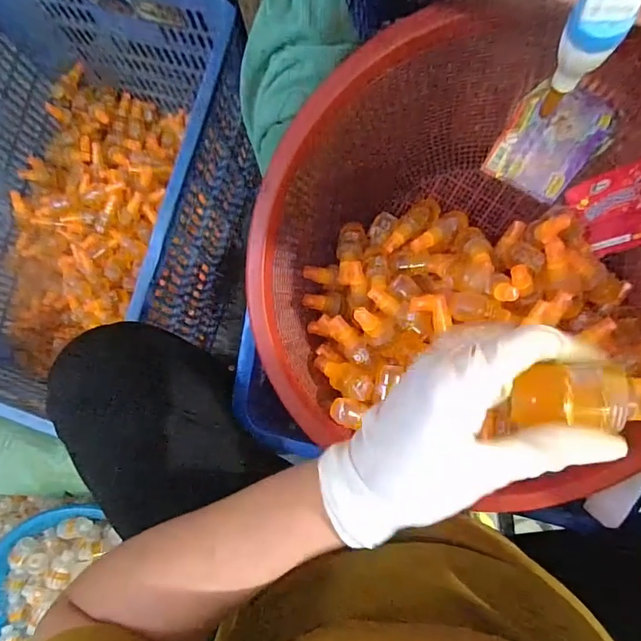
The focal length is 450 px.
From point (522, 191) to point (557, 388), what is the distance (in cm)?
42.4

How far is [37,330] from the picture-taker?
870 millimetres

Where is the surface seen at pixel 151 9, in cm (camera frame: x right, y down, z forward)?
(-24.1, -42.4, 70.0)

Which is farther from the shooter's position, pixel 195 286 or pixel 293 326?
pixel 195 286

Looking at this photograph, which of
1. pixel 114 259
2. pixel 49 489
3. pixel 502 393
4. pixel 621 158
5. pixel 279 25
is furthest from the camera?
pixel 114 259

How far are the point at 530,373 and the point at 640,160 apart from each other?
377 mm

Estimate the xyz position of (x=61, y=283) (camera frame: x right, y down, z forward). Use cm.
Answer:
(-48.3, -6.1, 82.8)

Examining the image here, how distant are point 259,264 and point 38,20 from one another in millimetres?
654

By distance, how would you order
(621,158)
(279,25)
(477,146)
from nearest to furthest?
1. (279,25)
2. (621,158)
3. (477,146)

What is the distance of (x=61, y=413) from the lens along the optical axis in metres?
0.411

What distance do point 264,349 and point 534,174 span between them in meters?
0.360

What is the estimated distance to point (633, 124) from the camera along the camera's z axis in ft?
1.514

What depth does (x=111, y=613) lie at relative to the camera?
250 millimetres

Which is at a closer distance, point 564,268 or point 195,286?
point 564,268

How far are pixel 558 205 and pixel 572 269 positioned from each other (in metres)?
0.096

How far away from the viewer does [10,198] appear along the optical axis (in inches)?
31.74

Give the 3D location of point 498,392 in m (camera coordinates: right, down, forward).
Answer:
(0.079, 0.034, 0.206)

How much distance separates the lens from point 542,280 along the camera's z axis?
1.603 ft

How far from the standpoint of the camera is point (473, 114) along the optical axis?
0.524 metres

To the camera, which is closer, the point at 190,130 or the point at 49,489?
the point at 190,130

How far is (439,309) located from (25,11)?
2.626ft

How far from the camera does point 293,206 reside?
489mm

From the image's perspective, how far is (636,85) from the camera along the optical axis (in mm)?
439
